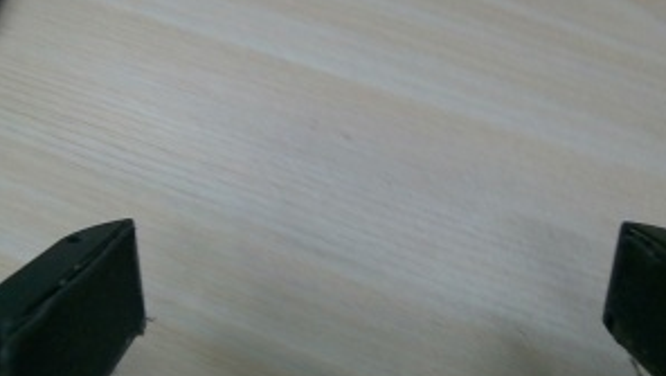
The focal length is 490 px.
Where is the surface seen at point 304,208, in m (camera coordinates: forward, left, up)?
(0.129, 0.007, -0.005)

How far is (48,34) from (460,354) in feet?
0.505

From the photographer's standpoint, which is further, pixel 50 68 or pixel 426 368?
pixel 50 68

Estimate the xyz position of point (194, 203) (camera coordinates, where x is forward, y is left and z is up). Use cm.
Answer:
(13.0, 3.7, -0.4)

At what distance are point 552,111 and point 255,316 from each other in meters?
0.101

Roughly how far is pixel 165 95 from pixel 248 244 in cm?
5.4

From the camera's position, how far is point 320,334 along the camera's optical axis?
0.116m

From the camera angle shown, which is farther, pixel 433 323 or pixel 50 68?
pixel 50 68

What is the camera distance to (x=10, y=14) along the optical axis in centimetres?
15.9

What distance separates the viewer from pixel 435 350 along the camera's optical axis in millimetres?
114

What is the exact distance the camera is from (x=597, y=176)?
0.133 metres

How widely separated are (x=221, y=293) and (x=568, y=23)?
13.3cm

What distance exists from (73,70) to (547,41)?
0.478 ft

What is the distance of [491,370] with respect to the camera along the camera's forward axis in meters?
0.112

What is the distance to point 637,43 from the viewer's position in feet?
0.500

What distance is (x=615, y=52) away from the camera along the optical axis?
15.1cm

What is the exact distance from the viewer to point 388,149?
13.7cm

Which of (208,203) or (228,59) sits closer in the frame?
(208,203)

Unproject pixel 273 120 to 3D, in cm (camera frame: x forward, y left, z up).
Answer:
(14.1, 1.7, 1.9)

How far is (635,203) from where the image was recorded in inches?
5.11
